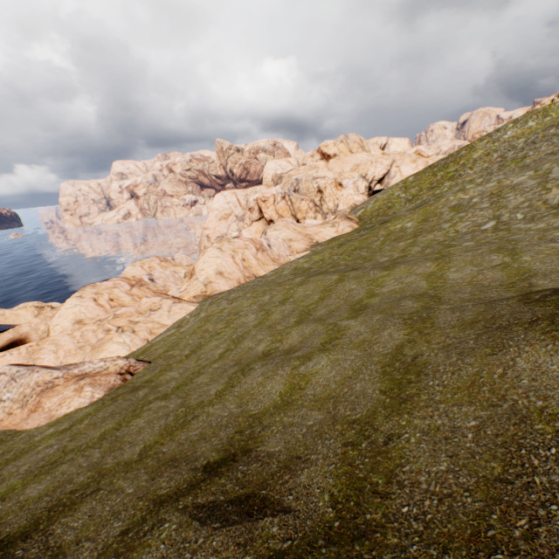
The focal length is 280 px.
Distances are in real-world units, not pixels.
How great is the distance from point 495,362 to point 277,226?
47.6 metres

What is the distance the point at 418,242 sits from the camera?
24.9m

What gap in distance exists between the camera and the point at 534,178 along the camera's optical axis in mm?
25172

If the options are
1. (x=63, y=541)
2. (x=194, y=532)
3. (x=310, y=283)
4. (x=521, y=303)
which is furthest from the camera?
(x=310, y=283)

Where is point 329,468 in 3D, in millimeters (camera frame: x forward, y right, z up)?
(4961, 891, -3356)

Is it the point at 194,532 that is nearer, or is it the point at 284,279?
the point at 194,532

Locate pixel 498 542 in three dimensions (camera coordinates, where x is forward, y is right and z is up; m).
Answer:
(2.86, 2.24, -2.69)

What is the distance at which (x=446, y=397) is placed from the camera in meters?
5.44

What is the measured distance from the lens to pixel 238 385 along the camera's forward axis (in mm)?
10477

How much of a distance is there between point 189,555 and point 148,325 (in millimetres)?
22935

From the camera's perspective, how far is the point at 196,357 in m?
15.9

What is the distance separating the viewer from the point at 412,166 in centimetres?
6875

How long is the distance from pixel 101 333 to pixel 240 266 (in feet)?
53.5

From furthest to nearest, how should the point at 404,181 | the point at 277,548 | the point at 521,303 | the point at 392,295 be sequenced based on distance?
the point at 404,181, the point at 392,295, the point at 521,303, the point at 277,548

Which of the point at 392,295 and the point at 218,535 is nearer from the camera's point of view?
the point at 218,535

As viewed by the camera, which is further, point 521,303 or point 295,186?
point 295,186

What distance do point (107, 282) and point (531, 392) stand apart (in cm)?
3821

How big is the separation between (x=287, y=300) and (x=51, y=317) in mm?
38508

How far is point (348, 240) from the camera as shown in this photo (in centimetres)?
3688

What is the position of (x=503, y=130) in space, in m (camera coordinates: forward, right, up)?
(50.91, 40.80, 27.12)

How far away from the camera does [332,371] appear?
28.8 feet

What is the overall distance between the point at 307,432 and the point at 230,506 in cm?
233

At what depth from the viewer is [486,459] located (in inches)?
153
